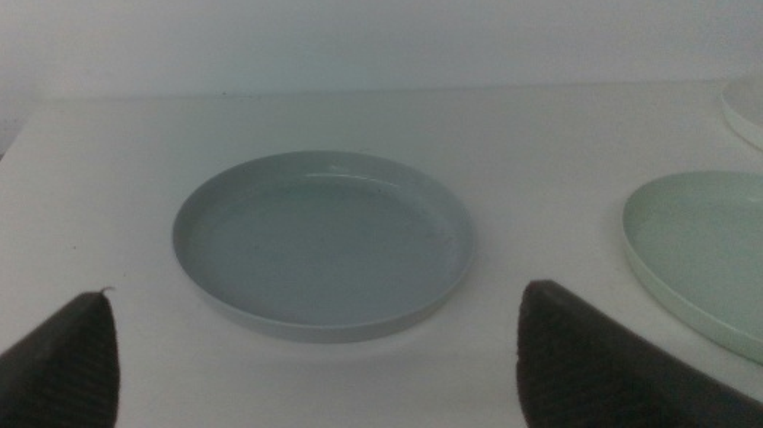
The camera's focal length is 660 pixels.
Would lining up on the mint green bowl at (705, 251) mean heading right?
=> yep
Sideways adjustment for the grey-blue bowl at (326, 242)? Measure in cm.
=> right: 1.6 centimetres
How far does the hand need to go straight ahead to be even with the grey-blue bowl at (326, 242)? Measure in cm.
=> roughly 27.3 centimetres
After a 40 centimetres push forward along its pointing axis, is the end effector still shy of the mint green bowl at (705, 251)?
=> nope
